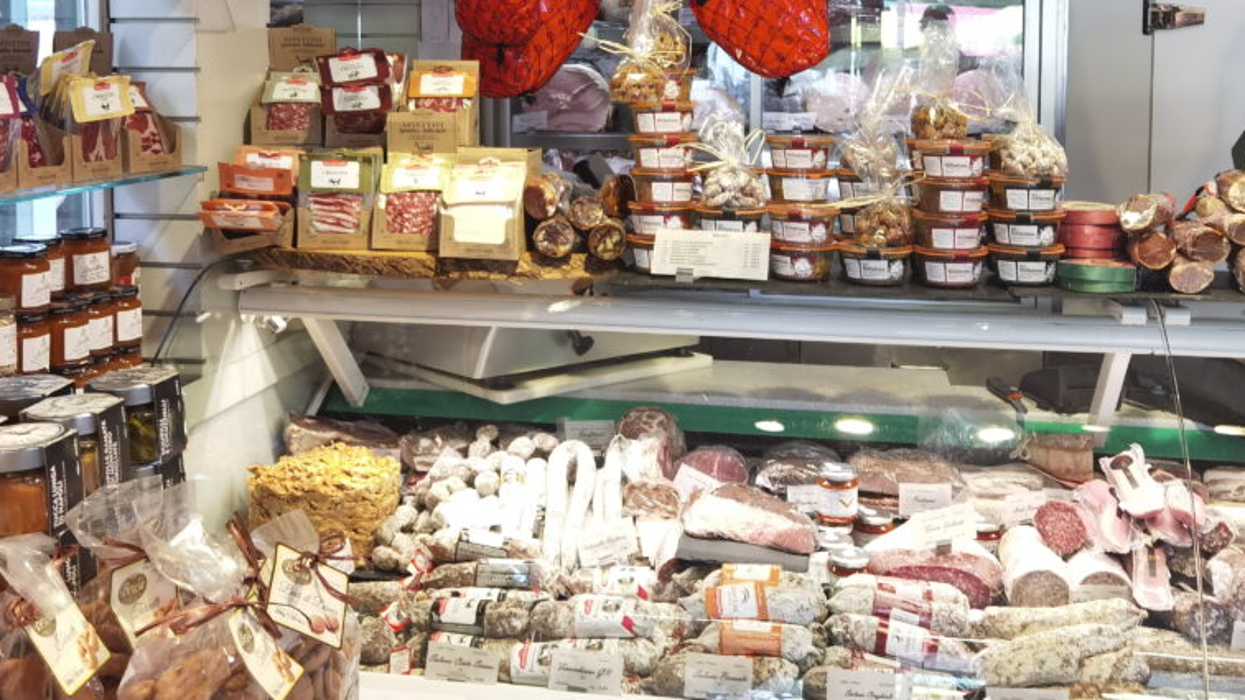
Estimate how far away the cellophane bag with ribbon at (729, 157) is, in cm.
265.2
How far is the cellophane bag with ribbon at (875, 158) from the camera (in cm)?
267.8
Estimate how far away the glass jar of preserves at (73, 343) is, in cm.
227.1
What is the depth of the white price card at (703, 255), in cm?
257.0
